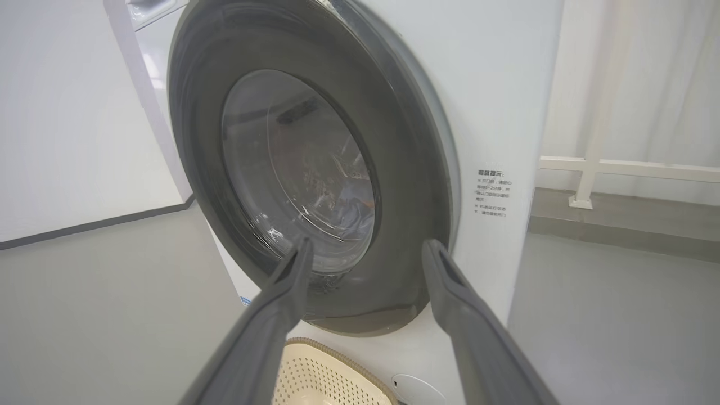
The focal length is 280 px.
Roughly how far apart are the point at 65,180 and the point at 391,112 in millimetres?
2127

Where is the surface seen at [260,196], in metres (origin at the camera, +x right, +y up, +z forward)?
(-0.180, 0.053, 0.505)

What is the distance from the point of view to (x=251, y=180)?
1.617 ft

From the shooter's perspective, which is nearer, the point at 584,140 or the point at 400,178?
the point at 400,178

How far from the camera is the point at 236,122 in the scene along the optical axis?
1.389ft

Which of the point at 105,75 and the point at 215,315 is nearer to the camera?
the point at 215,315

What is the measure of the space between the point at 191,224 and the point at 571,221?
1.717 meters

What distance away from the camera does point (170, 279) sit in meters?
1.050

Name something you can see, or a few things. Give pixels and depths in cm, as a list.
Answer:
- door [411,197]: 25.8 cm
- basket [315,372]: 57.1 cm

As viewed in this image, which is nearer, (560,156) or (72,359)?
(72,359)

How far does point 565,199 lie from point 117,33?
85.43 inches

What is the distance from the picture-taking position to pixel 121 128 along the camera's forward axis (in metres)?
1.459

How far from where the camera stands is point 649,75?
2.720 ft

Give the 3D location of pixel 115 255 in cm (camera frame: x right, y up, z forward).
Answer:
(-115.1, -14.4, 127.3)

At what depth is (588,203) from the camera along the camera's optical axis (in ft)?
3.284

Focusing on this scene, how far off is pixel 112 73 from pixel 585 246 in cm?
222.2

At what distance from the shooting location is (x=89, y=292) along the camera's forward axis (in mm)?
1026

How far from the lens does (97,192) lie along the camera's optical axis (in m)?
1.569
